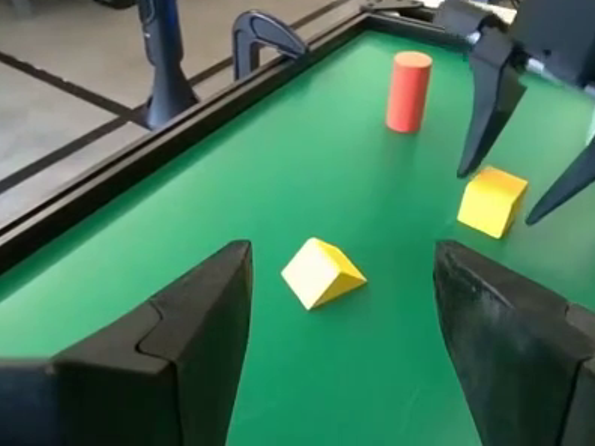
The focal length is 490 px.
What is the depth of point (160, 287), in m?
0.279
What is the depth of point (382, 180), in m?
0.358
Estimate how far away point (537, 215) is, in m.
0.285
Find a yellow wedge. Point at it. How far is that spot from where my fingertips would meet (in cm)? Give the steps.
Where the fingertips would meet: pixel (349, 264), depth ≈ 11.0 cm
Yellow wedge: pixel (323, 274), depth ≈ 26.6 cm
Ahead = object depth − fingertip depth = 26.6 − 11.0 = 15.6 cm
Right of the fingertips ≈ 0.1 cm
Down from the fingertips ≈ 3.2 cm
Total distance = √(ahead² + right² + down²) = √(15.6² + 0.1² + 3.2²) = 15.9 cm
